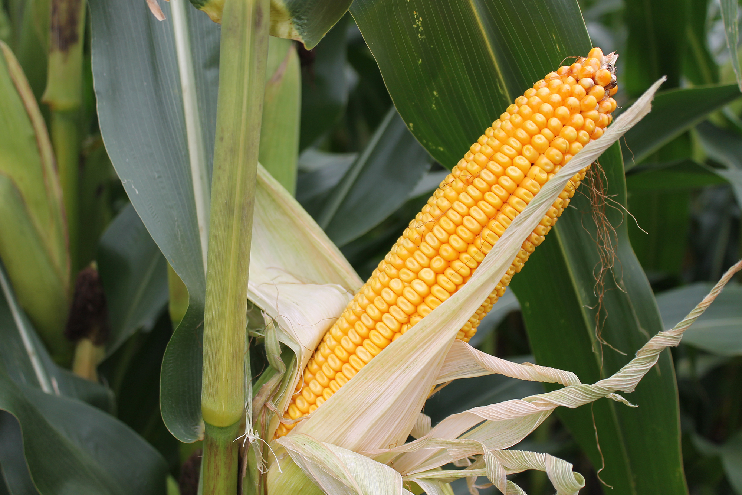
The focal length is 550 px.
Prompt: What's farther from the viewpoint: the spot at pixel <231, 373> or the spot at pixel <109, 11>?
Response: The spot at pixel <109, 11>.

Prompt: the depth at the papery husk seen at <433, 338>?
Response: Around 8.2 in.

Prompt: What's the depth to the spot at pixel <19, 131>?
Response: Around 11.8 in.

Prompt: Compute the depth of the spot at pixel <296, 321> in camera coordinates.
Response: Around 9.2 in.

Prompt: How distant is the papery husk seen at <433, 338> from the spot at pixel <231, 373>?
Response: Around 3.0 in.

